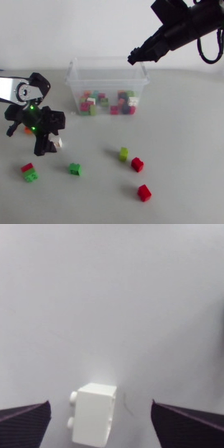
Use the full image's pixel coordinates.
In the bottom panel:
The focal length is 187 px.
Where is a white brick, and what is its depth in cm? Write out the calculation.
Position in the image: (94, 415)
Edge pixels: (72, 411), (113, 417)
Size in pixels = sqrt((113 - 72)**2 + (417 - 411)**2) = 41 px
Actual size ~ 2.2 cm
Depth = focal length * actual size / size in pixels = 187 * 2.2 / 41 = 10.0 cm
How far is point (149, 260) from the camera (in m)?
0.122
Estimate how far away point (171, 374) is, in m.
0.119
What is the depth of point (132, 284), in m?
0.124
